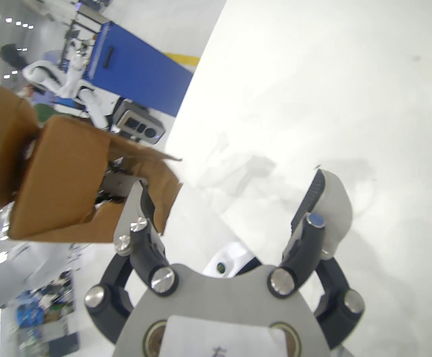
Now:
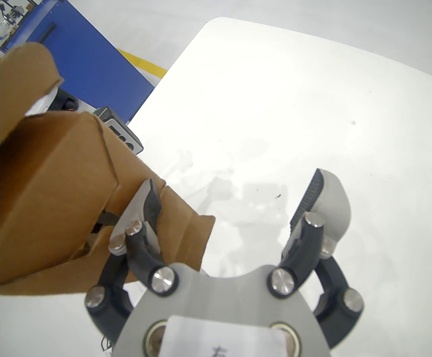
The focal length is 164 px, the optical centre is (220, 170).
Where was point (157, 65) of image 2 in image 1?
[199, 57]
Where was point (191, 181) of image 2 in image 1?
[228, 161]
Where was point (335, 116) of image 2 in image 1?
[395, 54]
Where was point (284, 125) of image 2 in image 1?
[325, 81]
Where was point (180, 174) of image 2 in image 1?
[219, 156]
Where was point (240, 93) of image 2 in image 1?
[271, 58]
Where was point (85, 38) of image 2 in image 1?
[137, 52]
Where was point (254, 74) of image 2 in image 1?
[286, 32]
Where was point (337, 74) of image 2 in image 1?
[390, 2]
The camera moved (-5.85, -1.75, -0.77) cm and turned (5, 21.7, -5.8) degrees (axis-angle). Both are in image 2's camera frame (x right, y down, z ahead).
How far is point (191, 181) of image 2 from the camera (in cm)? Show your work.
Same point in image 1: (228, 161)
Lens distortion: small
Corrected for the turn = (228, 161) rotated by (-5, -21.7, 5.8) degrees = (164, 173)
Shift in x = 164 − 191 = -27 px
Pixels from centre = 164 − 220 = -56 px
Depth = (focal length × move right − pixels from centre × move ahead) ÷ shift = (164 × (-5.85) − (-56) × (-0.77)) ÷ (-27) = (-959.4 − 43.12) ÷ (-27) = -1002.52 ÷ (-27) = 37.1 cm
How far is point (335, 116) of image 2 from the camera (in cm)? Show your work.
Same point in image 1: (395, 54)
Lens distortion: too large to triangulate
Estimated depth ≈ 32.5 cm
